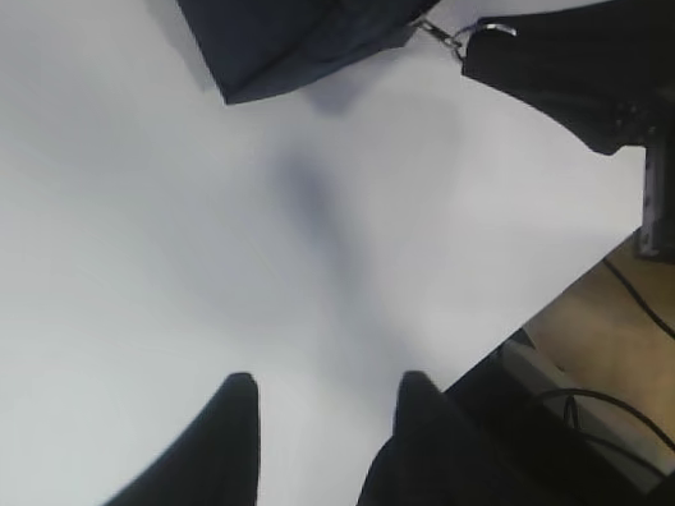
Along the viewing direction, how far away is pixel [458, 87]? The camera is 0.410 m from pixel [458, 87].
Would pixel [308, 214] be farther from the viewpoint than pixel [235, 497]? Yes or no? Yes.
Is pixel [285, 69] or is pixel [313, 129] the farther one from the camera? Pixel [313, 129] is further away.
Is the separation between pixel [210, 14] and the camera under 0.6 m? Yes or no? Yes.
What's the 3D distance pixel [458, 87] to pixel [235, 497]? Around 0.361 m.
